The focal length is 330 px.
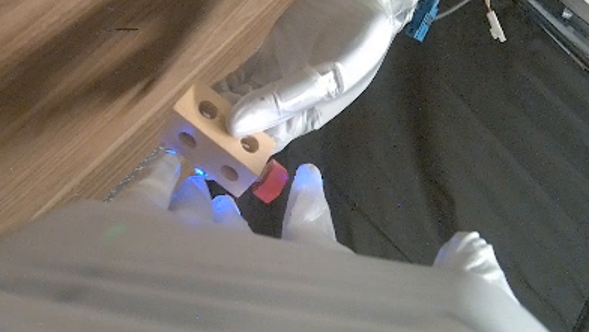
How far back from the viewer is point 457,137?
2.807ft

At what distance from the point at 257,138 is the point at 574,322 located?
3.010ft

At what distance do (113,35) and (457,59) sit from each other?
0.897 metres

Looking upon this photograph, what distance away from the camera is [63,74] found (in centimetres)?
24.0

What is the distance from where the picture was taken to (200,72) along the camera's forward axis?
400mm

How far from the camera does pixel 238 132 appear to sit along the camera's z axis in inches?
8.20

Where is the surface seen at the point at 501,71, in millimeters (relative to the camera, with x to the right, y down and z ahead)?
(554, -236, 937)

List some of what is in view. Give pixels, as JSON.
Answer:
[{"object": "screw", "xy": [268, 184]}]

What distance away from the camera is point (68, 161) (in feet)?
1.000

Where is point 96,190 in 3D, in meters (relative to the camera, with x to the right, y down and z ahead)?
(-0.230, 0.026, 0.376)

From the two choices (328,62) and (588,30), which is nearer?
(328,62)

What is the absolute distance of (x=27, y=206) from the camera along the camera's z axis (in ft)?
0.974

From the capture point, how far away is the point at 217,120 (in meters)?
0.211

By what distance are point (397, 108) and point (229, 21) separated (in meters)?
0.574

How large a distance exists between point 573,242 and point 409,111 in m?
0.478

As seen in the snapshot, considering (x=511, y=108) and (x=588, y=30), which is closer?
(x=511, y=108)

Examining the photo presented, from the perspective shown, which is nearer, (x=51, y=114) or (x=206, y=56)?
(x=51, y=114)

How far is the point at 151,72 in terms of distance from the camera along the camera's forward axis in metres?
0.322
